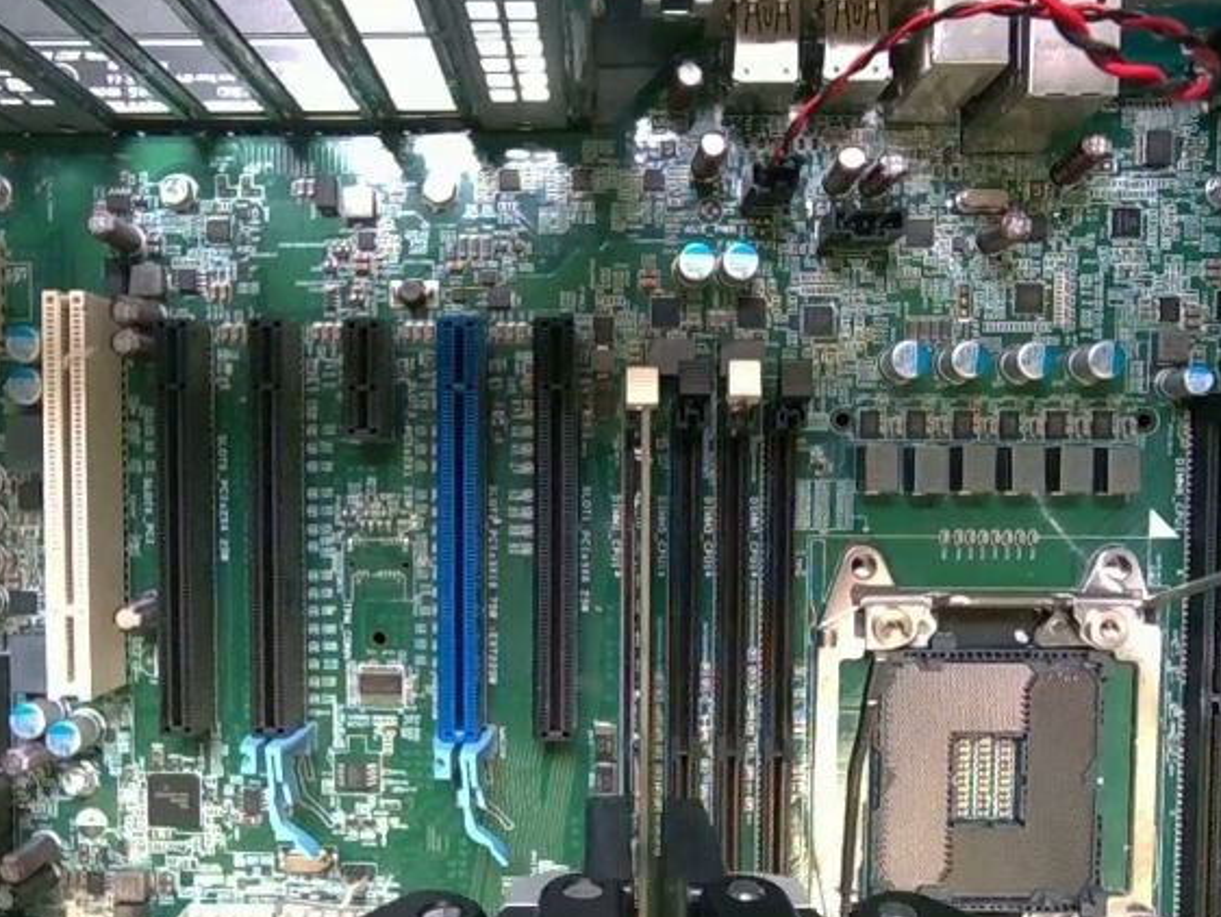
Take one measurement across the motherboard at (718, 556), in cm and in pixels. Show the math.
Actual span: about 26.5 cm
Edges: (0, 573), (1188, 545)
Apparent span = sqrt((1188 - 0)^2 + (573 - 545)^2) = 1188 px
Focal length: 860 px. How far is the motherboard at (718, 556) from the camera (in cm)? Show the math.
Distance from the camera = focal length * actual span / apparent span = 860 * 26.5 / 1188 = 19.2 cm
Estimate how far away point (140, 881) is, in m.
0.193
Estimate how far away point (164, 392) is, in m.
0.183
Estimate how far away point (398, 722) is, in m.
0.192
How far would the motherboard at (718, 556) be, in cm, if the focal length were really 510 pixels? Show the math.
Distance from the camera = focal length * actual span / apparent span = 510 * 26.5 / 1188 = 11.4 cm
